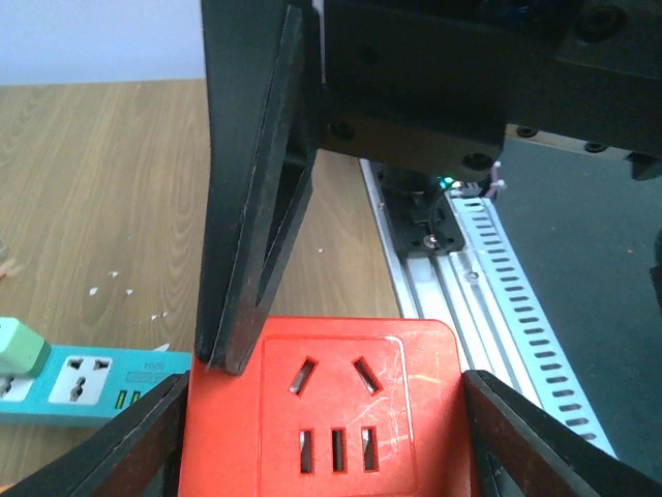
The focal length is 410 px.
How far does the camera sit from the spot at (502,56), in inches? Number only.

3.6

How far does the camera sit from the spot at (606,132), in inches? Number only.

4.0

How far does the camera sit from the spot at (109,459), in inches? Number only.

2.4

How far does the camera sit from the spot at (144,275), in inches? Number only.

14.7

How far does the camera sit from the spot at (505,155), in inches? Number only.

19.9

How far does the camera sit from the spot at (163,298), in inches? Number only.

14.2

